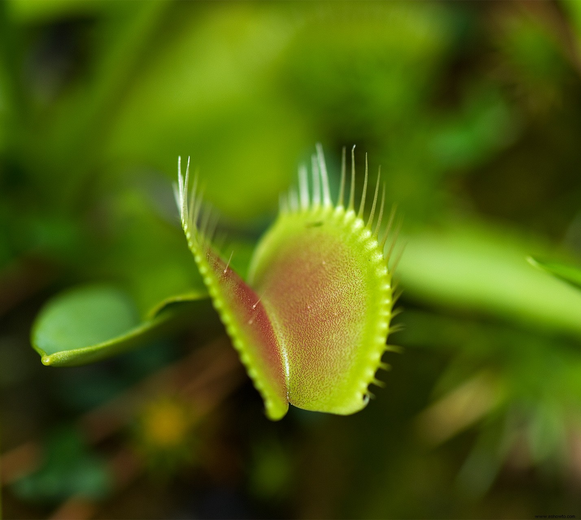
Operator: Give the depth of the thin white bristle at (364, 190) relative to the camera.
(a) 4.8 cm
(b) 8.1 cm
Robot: b
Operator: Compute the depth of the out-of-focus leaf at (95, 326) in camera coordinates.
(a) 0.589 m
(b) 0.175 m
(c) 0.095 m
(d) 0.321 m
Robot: c
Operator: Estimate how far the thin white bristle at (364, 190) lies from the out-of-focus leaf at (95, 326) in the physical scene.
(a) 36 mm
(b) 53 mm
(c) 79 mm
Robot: a
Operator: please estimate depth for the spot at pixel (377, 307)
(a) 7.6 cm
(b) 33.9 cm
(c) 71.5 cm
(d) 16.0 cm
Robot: a
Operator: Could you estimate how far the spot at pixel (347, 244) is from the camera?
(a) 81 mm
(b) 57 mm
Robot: a
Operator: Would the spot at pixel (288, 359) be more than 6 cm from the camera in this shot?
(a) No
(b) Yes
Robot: b
